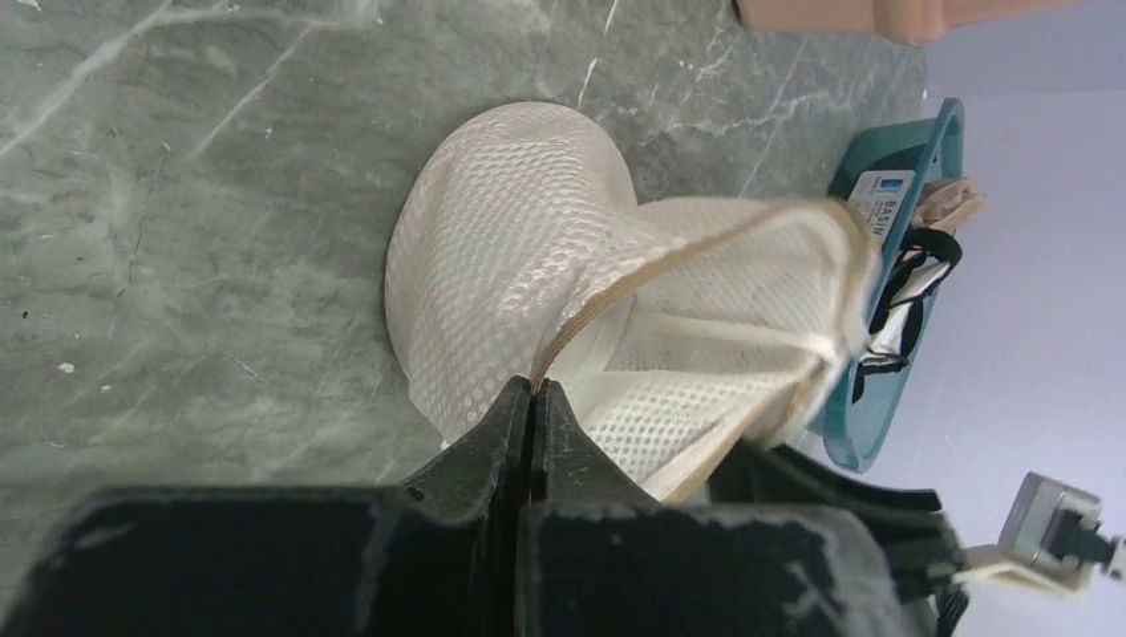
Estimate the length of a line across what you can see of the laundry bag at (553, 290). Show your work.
Actual size ≈ 18.4 cm
Edge pixels: (394, 235), (831, 387)
Size in the image = √((831 − 394)² + (387 − 235)²) = 463 px
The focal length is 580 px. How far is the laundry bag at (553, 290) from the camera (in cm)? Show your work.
Depth = focal length × actual size ÷ size in the image = 580 × 18.4 ÷ 463 = 23.0 cm
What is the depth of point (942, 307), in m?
0.733
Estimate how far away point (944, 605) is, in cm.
25.7
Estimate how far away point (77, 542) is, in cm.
3.2
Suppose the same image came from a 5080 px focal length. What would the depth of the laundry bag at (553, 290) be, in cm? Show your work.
Depth = focal length × actual size ÷ size in the image = 5080 × 18.4 ÷ 463 = 201.9 cm
